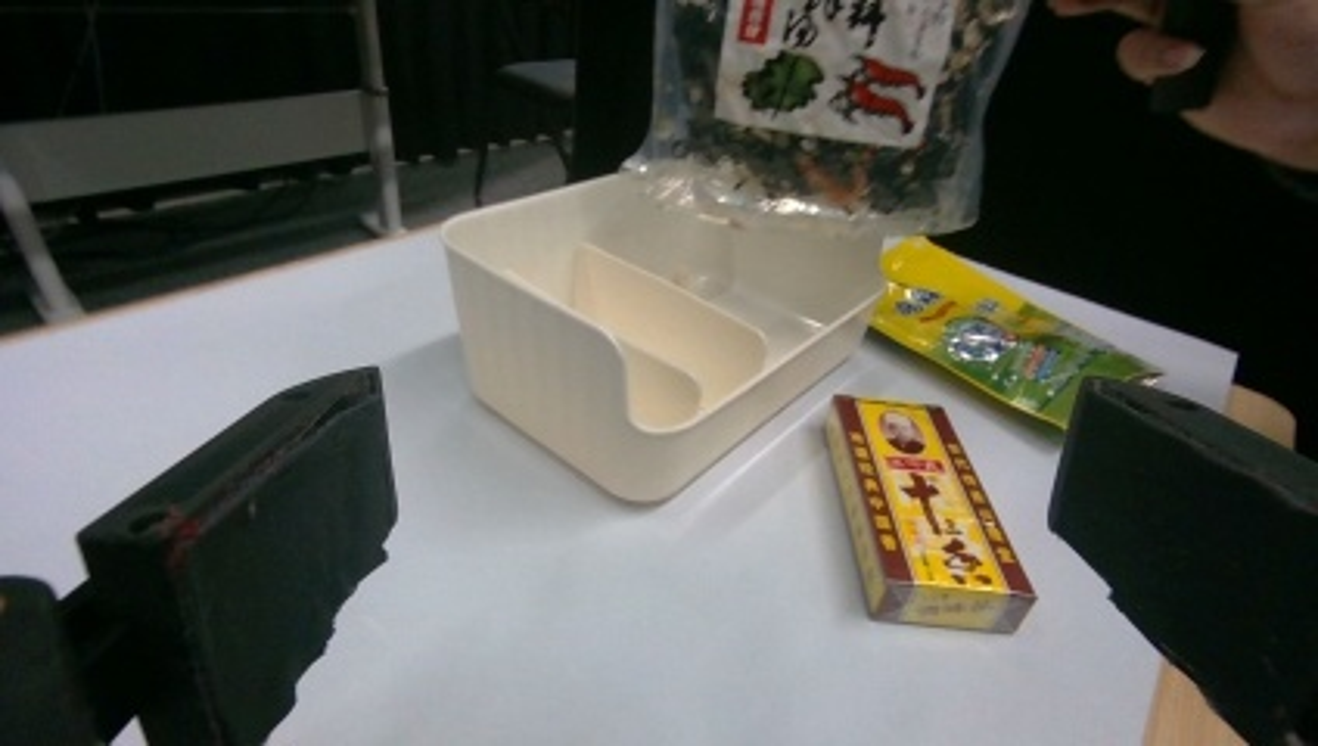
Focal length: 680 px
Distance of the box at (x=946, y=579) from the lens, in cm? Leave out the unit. 25.3
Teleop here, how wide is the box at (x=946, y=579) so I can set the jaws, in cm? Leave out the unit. 6.3
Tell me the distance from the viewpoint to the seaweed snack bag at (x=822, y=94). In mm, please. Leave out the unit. 307
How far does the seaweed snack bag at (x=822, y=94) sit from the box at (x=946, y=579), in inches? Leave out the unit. 8.4
